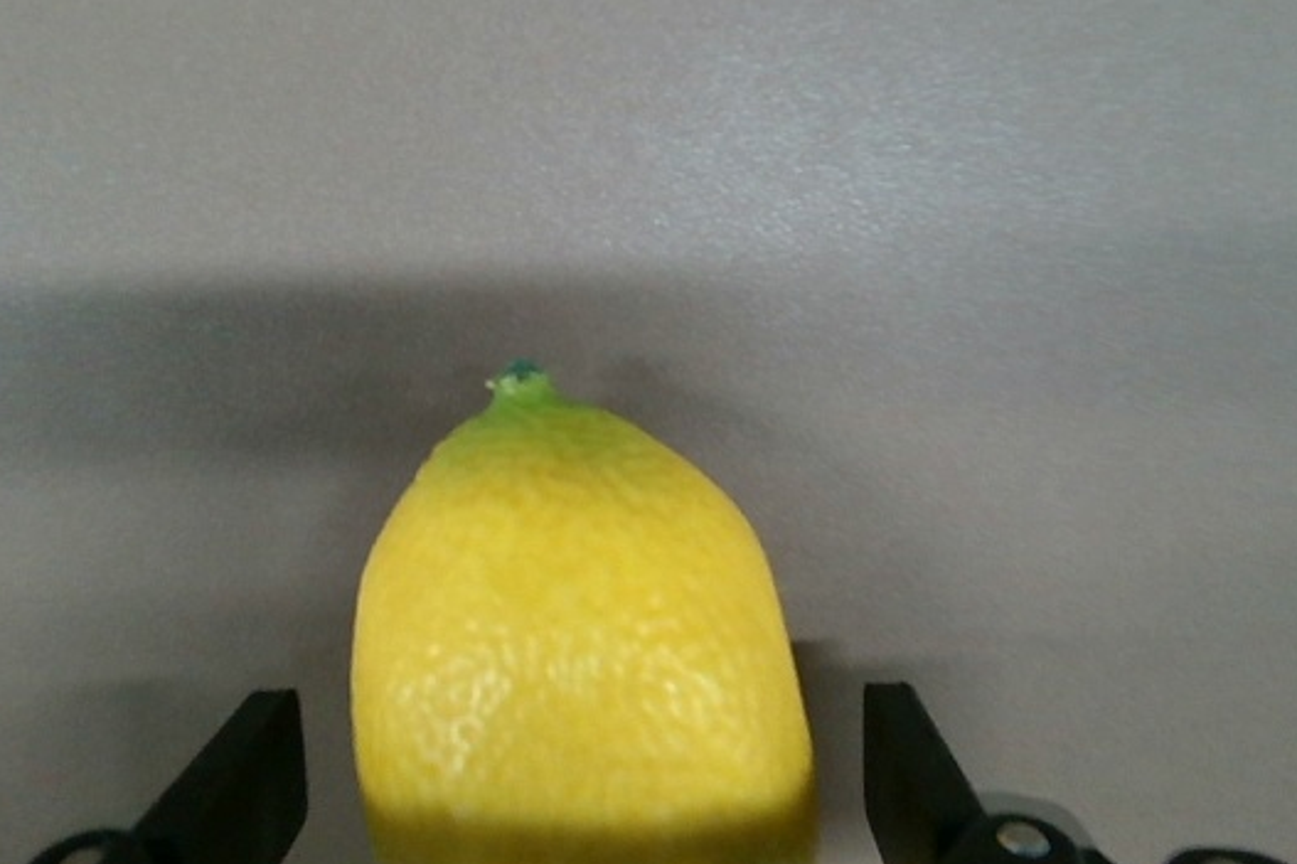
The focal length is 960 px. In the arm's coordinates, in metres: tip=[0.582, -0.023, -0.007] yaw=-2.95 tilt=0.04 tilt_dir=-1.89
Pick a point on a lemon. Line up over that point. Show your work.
Lemon: pixel (584, 742)
Spot straight below the gripper: (585, 700)
Error right in the picture ≈ 0.002 m
Error up in the picture ≈ 0.020 m (measured in the arm's xy plane; from this camera angle, the point appears below the landing spot)
Picture right, in the arm's axes = (cos(yaw), sin(yaw)) = (cos(-2.95), sin(-2.95)) = (-0.982, -0.190)
Picture up, in the arm's axes = (-sin(yaw), cos(yaw)) = (0.190, -0.982)
Move = error right × picture right + error up × picture up = 0.002 × (-0.982, -0.190) + 0.020 × (0.190, -0.982) = (0.002, -0.020) m
Target = tip + move = (0.582, -0.023) + (0.002, -0.020) = (0.584, -0.043) m
Distance to move = √(0.002² + (-0.020)²) = 0.02010 m
Lined up already (within 0.02 m)? 0.02010 ≥ 0.02, so no
